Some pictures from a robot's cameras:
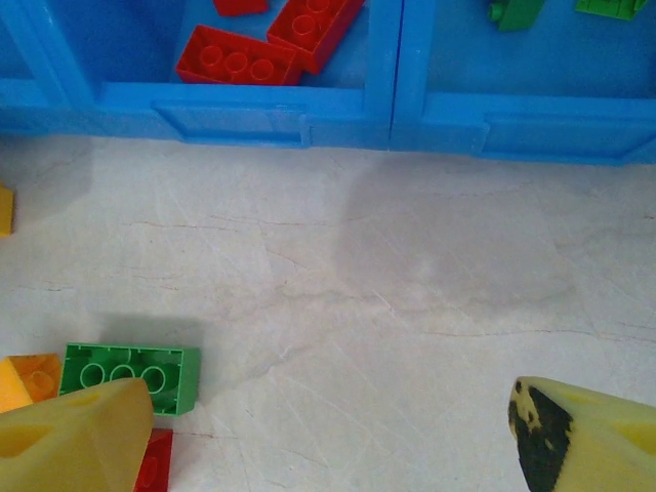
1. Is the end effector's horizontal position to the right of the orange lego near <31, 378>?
Yep
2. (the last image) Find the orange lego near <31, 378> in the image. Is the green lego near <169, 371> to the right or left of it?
Right
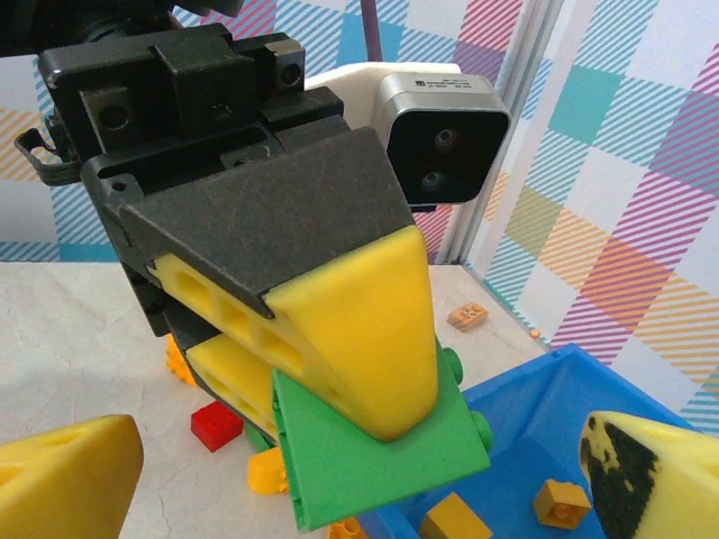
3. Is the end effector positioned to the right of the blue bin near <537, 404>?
Nope
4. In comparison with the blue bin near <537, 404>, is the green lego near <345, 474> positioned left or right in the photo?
Left
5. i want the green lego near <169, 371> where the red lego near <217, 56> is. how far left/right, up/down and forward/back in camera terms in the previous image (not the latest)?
Right 1.5cm, up 17.0cm, forward 3.2cm
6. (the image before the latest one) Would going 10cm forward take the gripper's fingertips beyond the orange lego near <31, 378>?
Yep
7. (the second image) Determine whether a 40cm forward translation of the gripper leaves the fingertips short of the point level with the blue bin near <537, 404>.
Nope
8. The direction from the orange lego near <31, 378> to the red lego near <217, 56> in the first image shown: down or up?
Up
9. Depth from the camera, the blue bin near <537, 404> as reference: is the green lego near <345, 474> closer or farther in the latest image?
Closer
